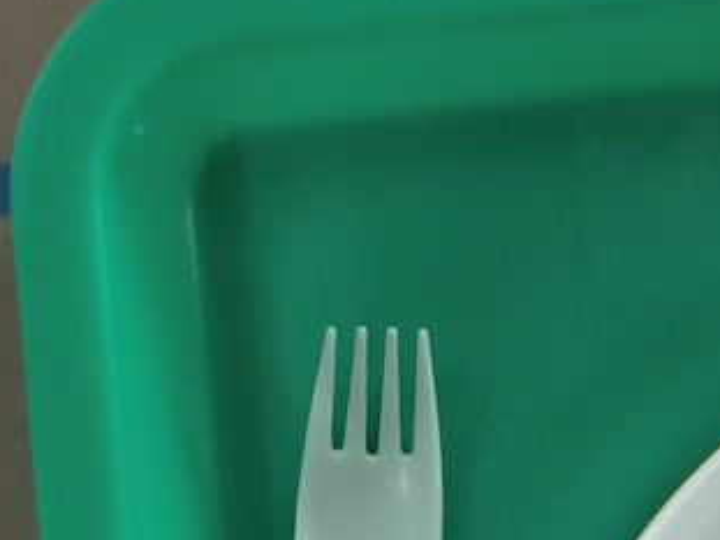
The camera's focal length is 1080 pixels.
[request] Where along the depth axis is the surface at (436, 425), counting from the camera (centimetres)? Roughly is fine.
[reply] It's about 19 cm away.
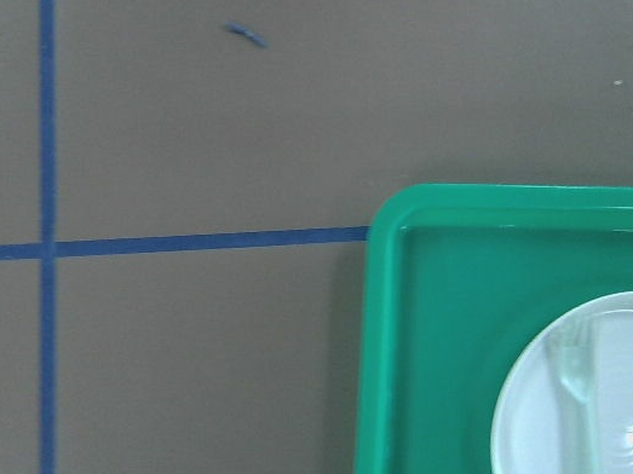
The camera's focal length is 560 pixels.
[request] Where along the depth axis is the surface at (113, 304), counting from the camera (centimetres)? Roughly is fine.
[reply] It's about 36 cm away.
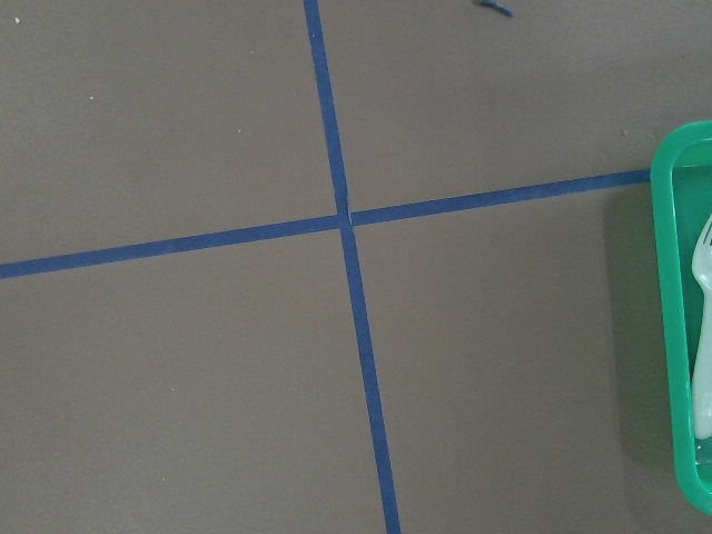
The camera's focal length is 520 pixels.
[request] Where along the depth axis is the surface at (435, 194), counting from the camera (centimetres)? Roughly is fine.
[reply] It's about 36 cm away.
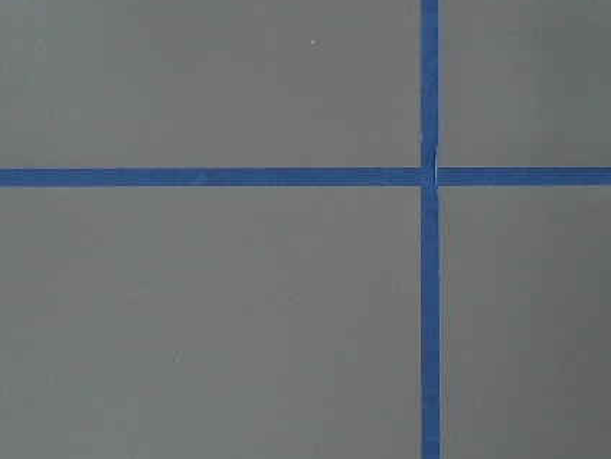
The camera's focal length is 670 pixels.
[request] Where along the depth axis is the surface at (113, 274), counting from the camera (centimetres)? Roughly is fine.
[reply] It's about 36 cm away.
